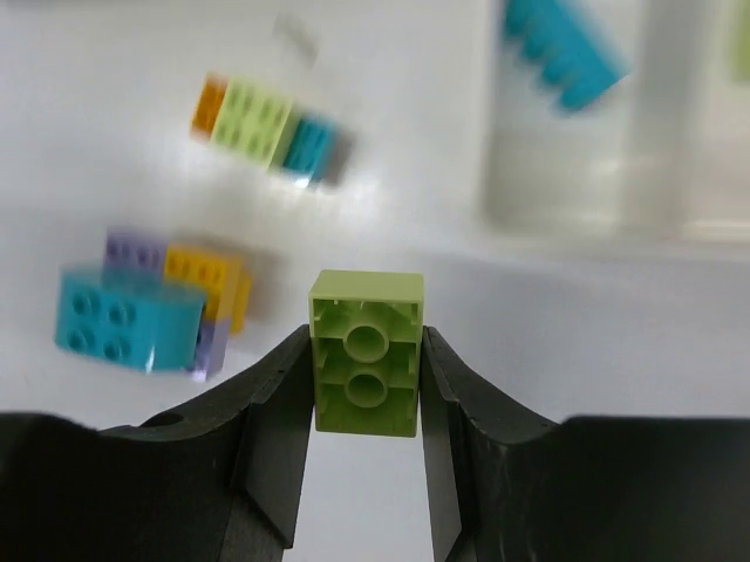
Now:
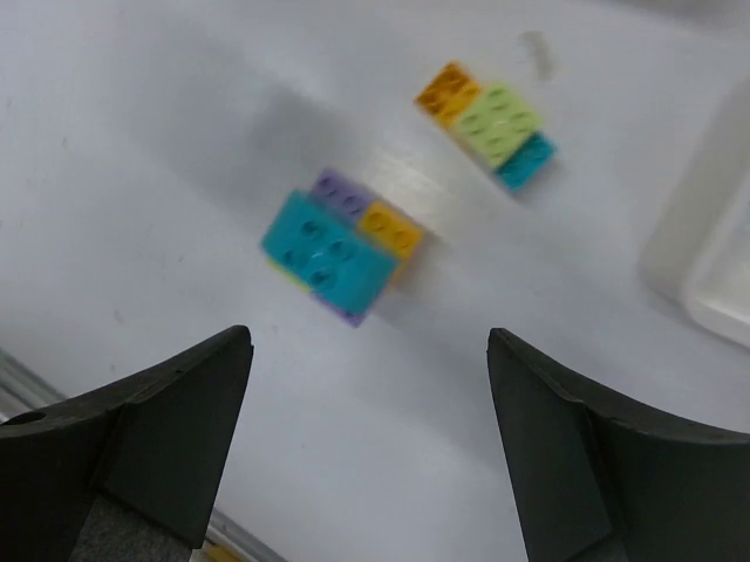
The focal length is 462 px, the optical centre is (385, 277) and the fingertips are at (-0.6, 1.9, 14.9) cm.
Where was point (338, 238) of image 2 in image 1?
[110, 303]
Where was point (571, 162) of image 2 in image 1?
[368, 131]
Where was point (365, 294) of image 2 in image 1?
[182, 345]
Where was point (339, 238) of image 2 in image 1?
[111, 301]
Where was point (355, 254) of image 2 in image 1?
[137, 312]
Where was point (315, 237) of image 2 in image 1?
[90, 310]
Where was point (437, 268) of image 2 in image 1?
[282, 284]
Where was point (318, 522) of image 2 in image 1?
out of view
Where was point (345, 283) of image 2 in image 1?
[141, 346]
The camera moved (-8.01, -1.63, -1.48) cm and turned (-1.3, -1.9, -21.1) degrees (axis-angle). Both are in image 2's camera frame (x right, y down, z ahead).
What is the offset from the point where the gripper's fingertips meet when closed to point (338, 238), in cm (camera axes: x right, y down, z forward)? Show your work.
In image 1: (110, 303)
Lens distortion: small
Corrected for the turn = (110, 303) rotated by (1.3, 1.9, 21.1) degrees = (140, 196)
Disparity in x = 140 − 338 = -198 px
Pixels from centre = 140 − 385 = -245 px
Depth = (focal length × move right − pixels from centre × move ahead) ÷ disparity = (462 × (-8.01) − (-245) × (-1.48)) ÷ (-198) = (-3700.62 − 362.6) ÷ (-198) = -4063.22 ÷ (-198) = 20.5 cm
Right of the camera = (x − centre x) × depth ÷ focal length = (338 − 385) × 20.5 ÷ 462 = -2.1 cm
Down from the camera = (y − centre y) × depth ÷ focal length = (238 − 277) × 20.5 ÷ 462 = -1.7 cm
Offset = (right, down, depth) − fingertips = (-2.1, -1.7, 20.5) − (-0.6, 1.9, 14.9) = (-1.5, -3.6, 5.6) cm
Would closing now pinch that exact spot? no
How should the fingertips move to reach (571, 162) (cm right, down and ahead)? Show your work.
In image 1: (368, 131)
Lens distortion: small
Corrected for the turn = (368, 131) rotated by (1.3, 1.9, 21.1) degrees = (439, 126)
Disparity in x = 439 − 571 = -132 px
Pixels from centre = 439 − 385 = 54 px
Depth = (focal length × move right − pixels from centre × move ahead) ÷ disparity = (462 × (-8.01) − 54 × (-1.48)) ÷ (-132) = (-3700.62 − (-79.92)) ÷ (-132) = -3620.7 ÷ (-132) = 27.4 cm
Right of the camera = (x − centre x) × depth ÷ focal length = (571 − 385) × 27.4 ÷ 462 = 11.0 cm
Down from the camera = (y − centre y) × depth ÷ focal length = (162 − 277) × 27.4 ÷ 462 = -6.8 cm
Offset = (right, down, depth) − fingertips = (11.0, -6.8, 27.4) − (-0.6, 1.9, 14.9) = (11.6, -8.7, 12.5) cm
Would closing now pinch that exact spot? no
